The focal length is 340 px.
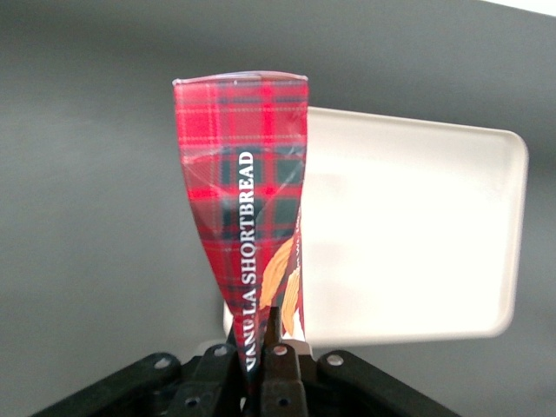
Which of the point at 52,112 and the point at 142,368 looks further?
the point at 52,112

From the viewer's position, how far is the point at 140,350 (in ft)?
1.21

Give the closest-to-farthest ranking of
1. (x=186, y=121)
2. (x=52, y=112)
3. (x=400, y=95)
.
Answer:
(x=186, y=121)
(x=52, y=112)
(x=400, y=95)

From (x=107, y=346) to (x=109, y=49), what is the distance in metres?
0.31

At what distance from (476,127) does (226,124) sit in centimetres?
42.2

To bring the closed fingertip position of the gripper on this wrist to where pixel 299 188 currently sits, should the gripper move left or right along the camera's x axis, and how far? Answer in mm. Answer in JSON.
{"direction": "right", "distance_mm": 18}

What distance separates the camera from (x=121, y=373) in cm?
10.4

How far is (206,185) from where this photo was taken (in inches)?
3.84

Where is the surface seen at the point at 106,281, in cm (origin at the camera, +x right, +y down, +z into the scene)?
(-18.4, 7.3, 35.5)

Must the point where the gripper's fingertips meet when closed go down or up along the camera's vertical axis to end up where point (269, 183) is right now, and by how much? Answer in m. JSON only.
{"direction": "up", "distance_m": 0.061}

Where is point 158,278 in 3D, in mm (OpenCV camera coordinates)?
(-133, 71, 366)

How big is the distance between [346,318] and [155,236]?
238mm

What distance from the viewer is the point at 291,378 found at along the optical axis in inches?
3.72

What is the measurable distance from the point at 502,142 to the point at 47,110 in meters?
0.52

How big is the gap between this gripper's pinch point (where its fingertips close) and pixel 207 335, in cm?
24.6

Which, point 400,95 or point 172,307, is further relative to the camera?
point 400,95

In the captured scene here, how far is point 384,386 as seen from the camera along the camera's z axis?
95mm

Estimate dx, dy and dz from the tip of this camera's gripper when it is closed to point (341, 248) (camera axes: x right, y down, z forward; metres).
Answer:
(0.083, -0.012, 0.229)

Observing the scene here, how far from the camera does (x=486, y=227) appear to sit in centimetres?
43.2

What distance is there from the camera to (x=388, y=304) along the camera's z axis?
0.41m

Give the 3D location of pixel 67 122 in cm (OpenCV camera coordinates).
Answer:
(-21.3, -9.1, 33.4)

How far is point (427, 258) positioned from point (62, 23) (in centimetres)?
47.3

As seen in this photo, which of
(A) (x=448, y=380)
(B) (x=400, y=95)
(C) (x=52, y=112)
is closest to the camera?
(C) (x=52, y=112)

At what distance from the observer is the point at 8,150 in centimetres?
32.5

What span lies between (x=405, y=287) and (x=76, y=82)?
42.9cm

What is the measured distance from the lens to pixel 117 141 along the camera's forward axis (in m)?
0.35

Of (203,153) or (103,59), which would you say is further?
(103,59)
